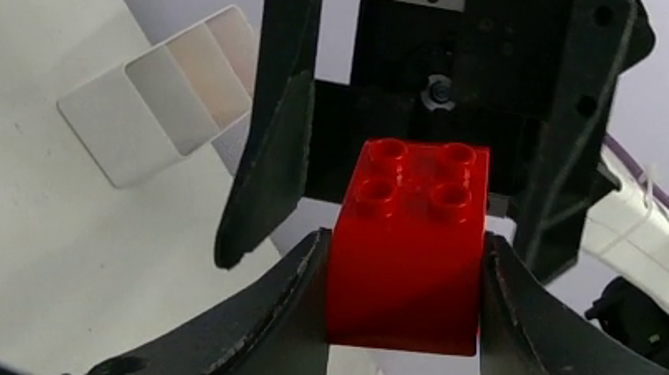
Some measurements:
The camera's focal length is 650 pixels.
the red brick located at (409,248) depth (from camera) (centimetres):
13
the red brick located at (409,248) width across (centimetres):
3
